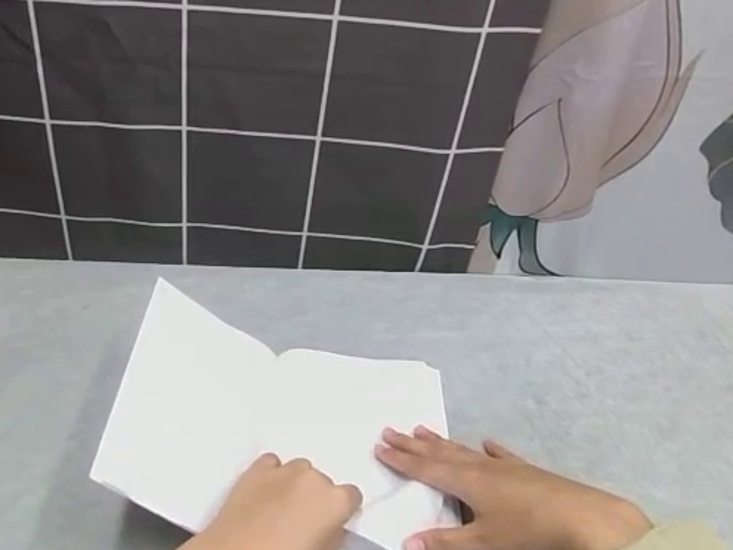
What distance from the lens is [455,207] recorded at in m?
0.704

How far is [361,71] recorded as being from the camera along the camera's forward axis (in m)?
0.597

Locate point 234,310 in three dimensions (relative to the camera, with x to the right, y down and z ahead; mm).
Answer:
(-130, 38, 676)

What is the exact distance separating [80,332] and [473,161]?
0.416 m

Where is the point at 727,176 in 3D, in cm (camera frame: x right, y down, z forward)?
(35.1, -11.1, 73.5)

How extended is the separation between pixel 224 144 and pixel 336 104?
11.3 cm

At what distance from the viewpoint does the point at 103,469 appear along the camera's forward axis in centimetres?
41.8

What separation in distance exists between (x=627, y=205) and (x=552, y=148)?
0.371 ft

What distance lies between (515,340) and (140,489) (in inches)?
15.63

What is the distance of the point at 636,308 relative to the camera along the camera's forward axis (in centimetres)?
75.6

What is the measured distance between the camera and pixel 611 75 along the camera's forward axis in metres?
0.624

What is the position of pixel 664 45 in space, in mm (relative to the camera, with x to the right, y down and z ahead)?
(258, -225, 632)

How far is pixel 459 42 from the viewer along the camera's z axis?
59.1 cm

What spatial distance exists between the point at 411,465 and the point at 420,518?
4.1 centimetres

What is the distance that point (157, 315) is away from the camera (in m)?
0.537

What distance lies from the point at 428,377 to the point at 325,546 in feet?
0.788

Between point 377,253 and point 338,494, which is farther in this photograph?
point 377,253

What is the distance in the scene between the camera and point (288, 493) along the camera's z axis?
1.416 ft

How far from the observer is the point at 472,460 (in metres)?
0.525
